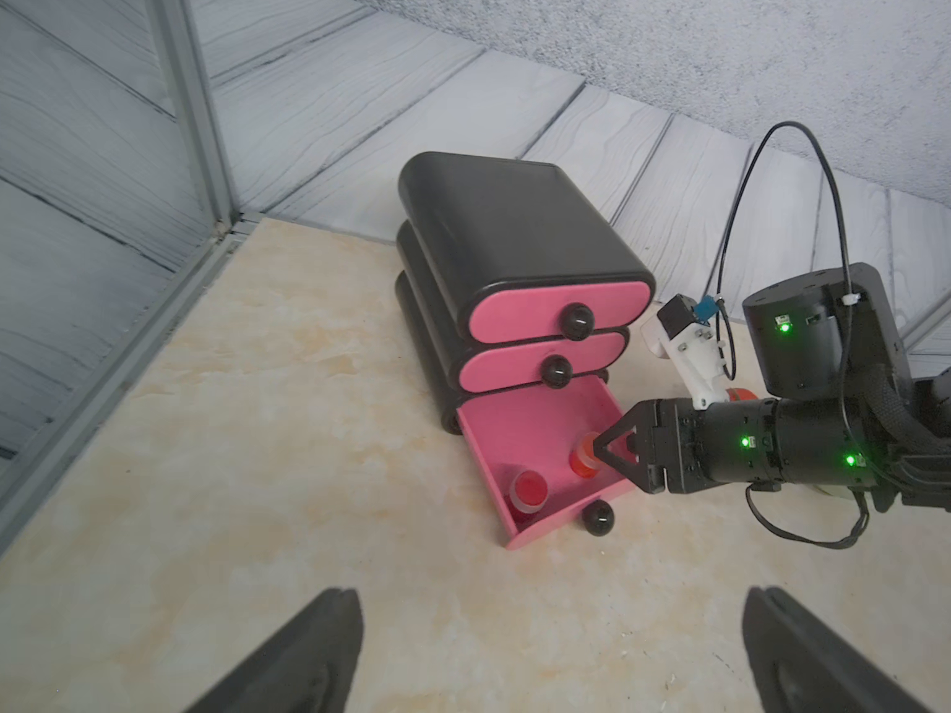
Prompt: How far forward must the end effector still travel before its fingertips draw level with the bottom drawer at (537,421), in centimetres? A rough figure will do.
Response: 30

